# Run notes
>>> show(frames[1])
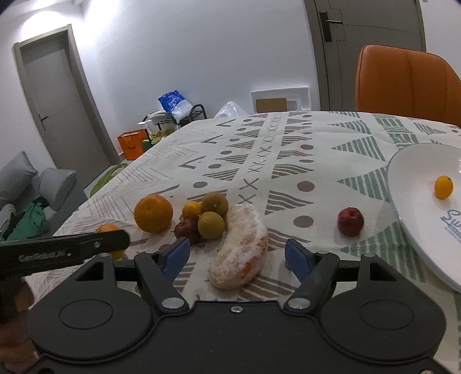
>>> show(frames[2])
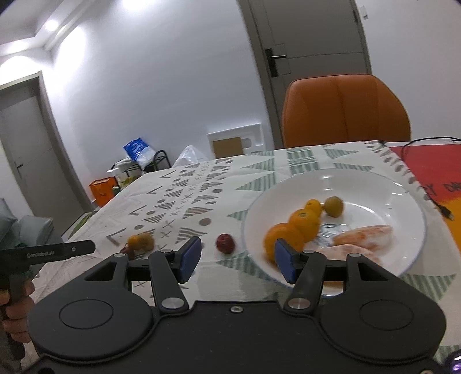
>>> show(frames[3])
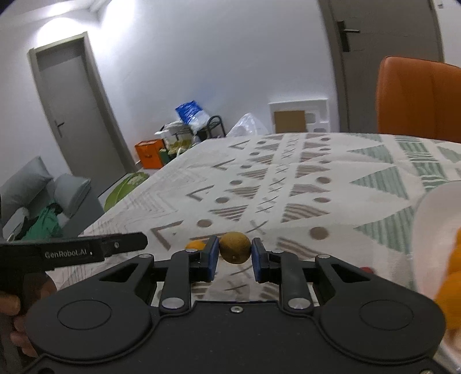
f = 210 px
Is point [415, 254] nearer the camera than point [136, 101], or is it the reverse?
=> point [415, 254]
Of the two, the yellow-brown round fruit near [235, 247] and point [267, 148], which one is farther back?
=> point [267, 148]
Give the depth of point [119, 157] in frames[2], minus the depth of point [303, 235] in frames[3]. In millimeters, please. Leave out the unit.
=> 1912
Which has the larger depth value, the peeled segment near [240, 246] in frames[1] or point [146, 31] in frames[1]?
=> point [146, 31] in frames[1]
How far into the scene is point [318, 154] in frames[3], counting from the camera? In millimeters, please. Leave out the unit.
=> 318
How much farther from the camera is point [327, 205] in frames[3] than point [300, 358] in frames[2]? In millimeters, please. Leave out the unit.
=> 184
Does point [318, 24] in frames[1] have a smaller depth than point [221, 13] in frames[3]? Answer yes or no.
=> yes
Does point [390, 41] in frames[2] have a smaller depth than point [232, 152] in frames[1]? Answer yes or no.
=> no
